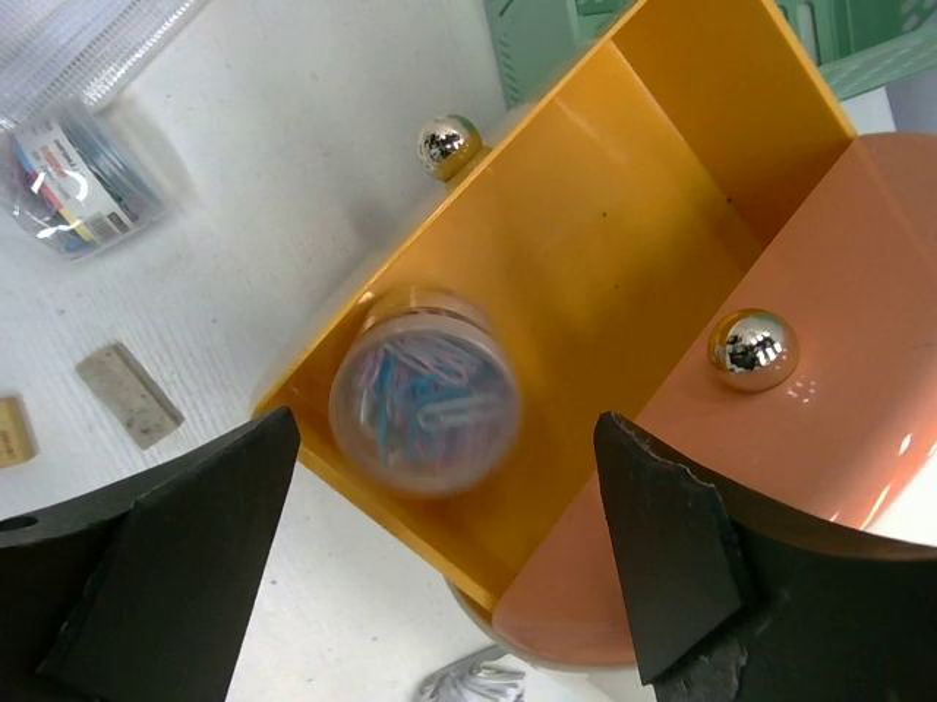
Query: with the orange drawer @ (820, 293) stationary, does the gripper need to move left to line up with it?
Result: no
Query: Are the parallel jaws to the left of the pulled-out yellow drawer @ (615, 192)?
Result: yes
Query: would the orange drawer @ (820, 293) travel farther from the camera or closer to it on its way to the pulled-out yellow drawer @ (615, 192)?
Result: farther
